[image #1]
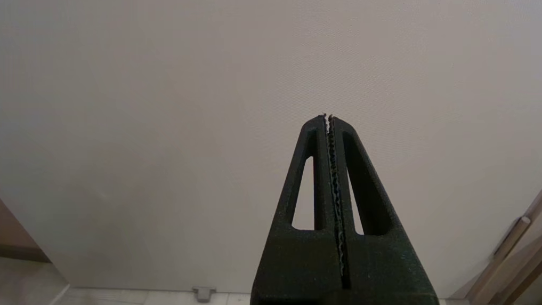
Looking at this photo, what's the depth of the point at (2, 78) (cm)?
48.3 centimeters
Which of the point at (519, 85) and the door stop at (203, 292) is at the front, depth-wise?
the point at (519, 85)
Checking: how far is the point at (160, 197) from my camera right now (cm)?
62.0 centimeters
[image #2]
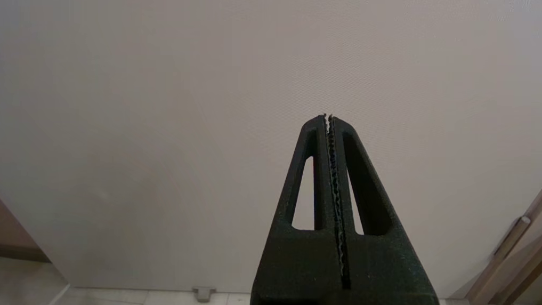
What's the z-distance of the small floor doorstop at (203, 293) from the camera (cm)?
80.8 centimeters
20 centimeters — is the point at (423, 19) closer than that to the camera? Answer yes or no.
no
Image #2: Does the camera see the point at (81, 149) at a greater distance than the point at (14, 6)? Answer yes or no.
yes
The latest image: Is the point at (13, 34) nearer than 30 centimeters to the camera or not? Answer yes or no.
no
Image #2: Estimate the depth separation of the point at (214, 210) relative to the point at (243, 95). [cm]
16.6 centimeters
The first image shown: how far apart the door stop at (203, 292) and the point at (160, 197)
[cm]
31.0 centimeters
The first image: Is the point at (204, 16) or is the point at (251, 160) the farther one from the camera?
the point at (251, 160)
